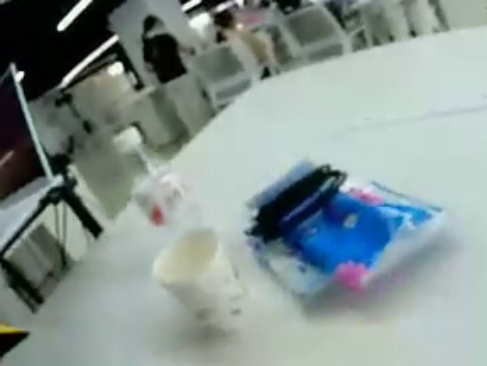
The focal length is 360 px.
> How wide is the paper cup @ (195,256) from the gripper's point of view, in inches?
About 2 in, judging by the image.
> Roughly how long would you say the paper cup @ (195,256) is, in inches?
It's about 4 in long.
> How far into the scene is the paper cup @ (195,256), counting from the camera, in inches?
The depth is 13 in.
